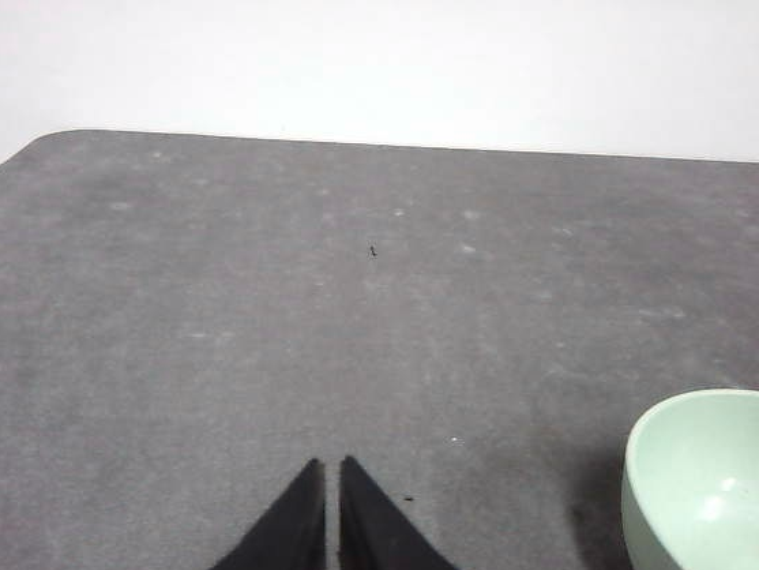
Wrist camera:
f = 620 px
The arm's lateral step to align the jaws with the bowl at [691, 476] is 15 cm right.
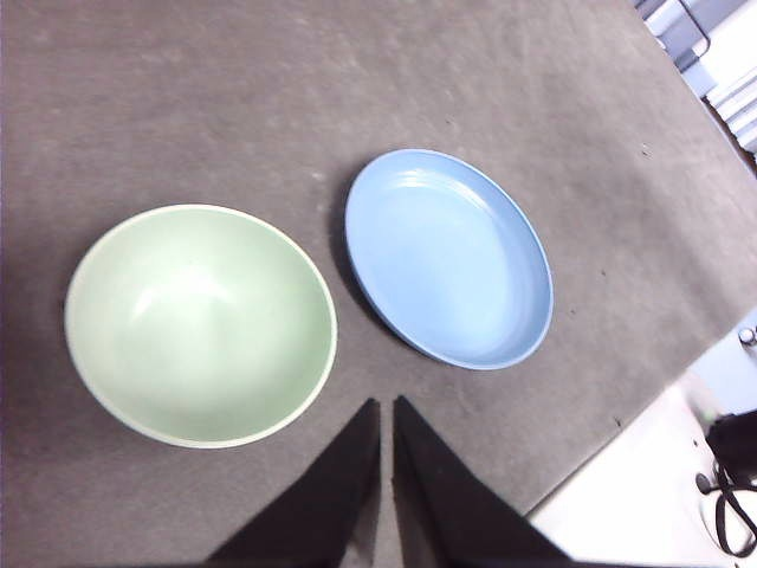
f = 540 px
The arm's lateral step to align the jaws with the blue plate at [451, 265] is 5 cm right.
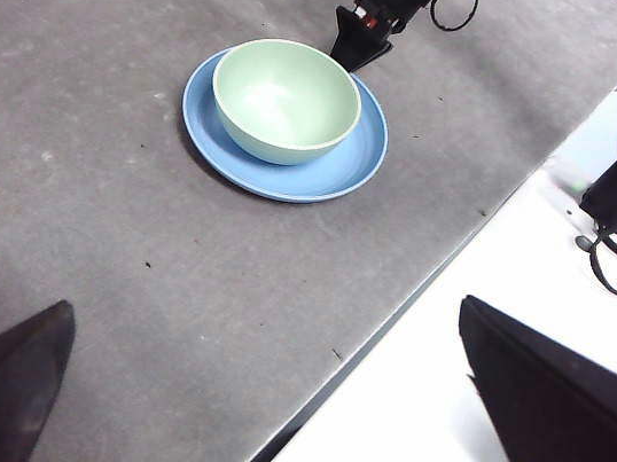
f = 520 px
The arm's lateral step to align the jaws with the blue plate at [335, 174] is 6 cm right.
